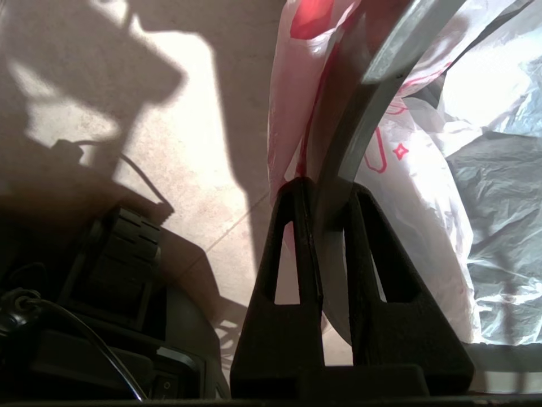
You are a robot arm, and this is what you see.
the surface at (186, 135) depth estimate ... 40.3 cm
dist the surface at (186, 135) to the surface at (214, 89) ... 6.2 cm
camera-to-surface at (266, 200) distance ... 47.1 cm
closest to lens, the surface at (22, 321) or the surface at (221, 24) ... the surface at (22, 321)
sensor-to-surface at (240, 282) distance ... 57.8 cm
